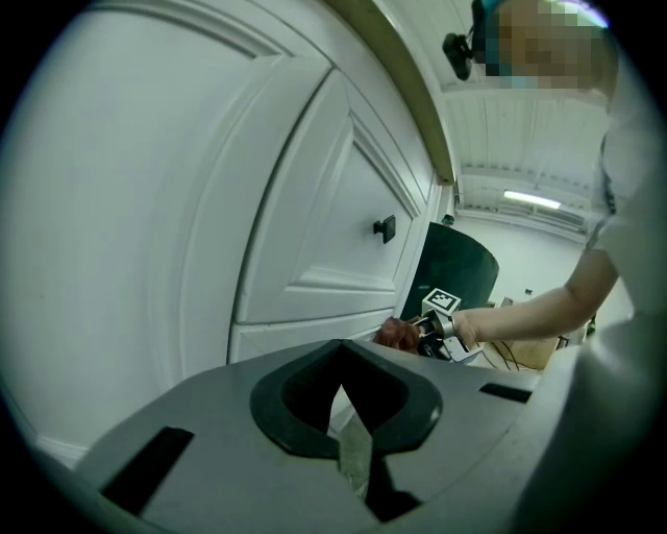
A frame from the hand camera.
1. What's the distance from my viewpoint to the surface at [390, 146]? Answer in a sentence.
The range from the camera to the surface at [390, 146] is 15.4 centimetres.
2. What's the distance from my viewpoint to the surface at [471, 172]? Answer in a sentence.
The range from the camera to the surface at [471, 172] is 207.4 centimetres.
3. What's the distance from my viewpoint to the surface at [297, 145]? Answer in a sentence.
The range from the camera to the surface at [297, 145] is 8.8 centimetres.
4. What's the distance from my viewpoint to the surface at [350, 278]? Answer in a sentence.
The range from the camera to the surface at [350, 278] is 17.2 centimetres.
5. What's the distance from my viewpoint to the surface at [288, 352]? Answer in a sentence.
The range from the camera to the surface at [288, 352] is 8.8 centimetres.
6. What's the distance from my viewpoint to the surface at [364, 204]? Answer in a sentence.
The range from the camera to the surface at [364, 204] is 16.1 centimetres.
